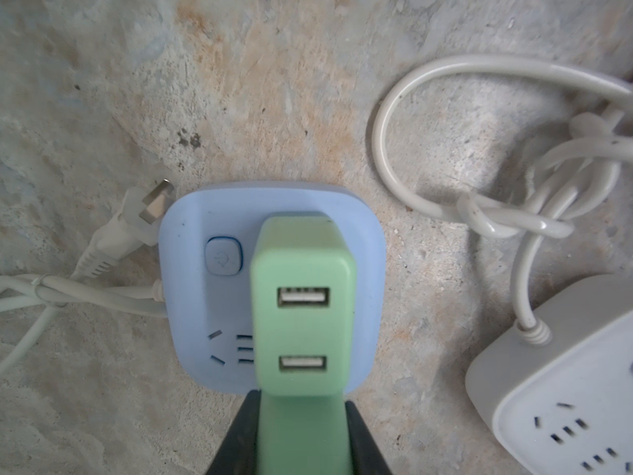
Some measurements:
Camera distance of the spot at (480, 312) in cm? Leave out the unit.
15.0

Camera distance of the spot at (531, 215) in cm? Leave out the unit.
10.8

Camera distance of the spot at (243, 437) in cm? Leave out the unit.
6.4

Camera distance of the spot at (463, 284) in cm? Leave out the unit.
14.6

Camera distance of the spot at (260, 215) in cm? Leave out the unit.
10.2

